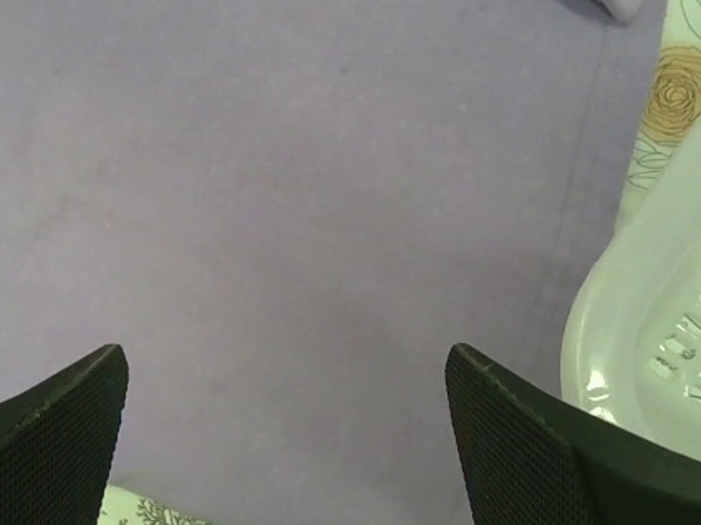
how far ahead of the gripper tips is the cloth at (287, 159) along its axis
Use cm.
approximately 11.8 centimeters
